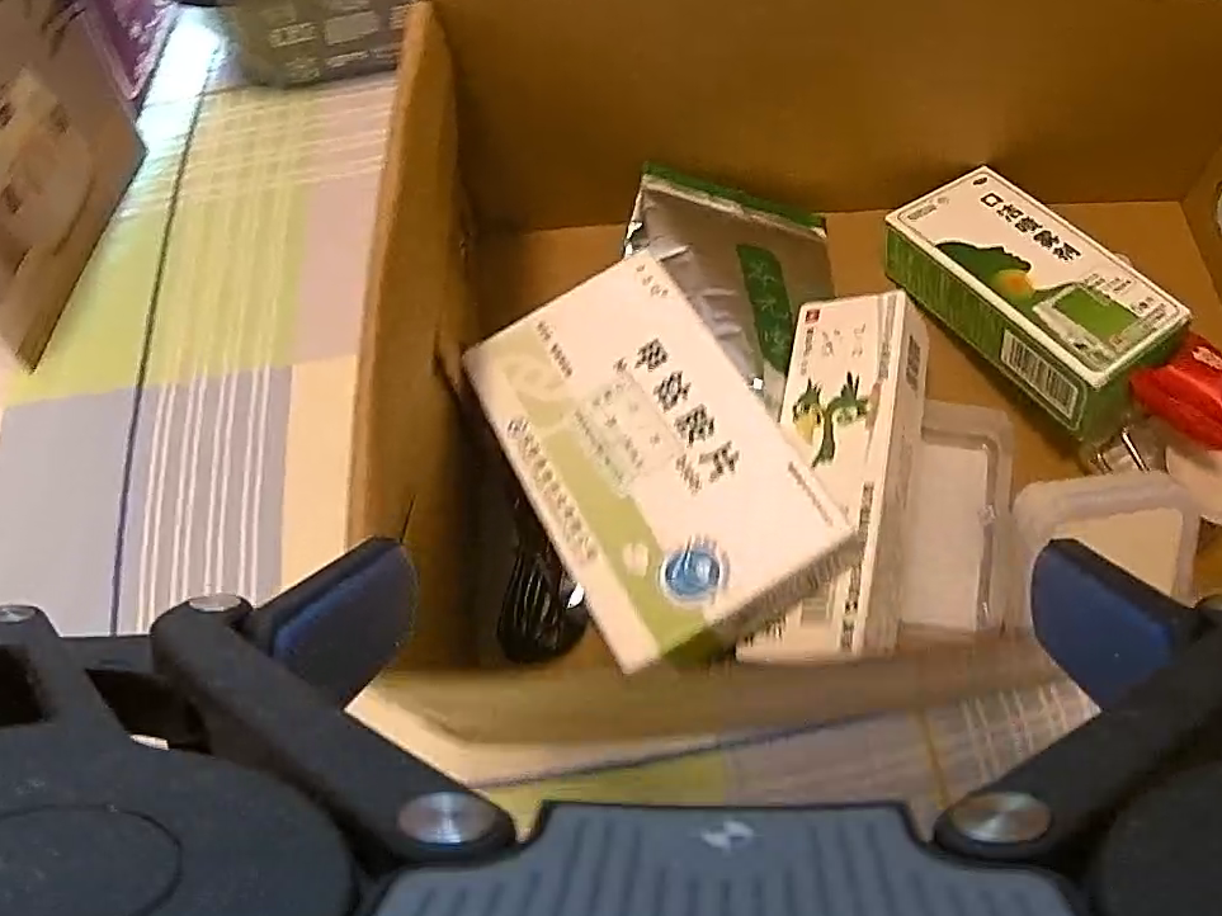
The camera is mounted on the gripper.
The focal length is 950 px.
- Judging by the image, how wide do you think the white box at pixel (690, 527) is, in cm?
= 7.0
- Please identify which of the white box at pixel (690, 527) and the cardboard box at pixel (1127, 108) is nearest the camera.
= white box
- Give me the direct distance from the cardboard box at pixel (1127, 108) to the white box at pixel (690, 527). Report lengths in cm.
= 25.2
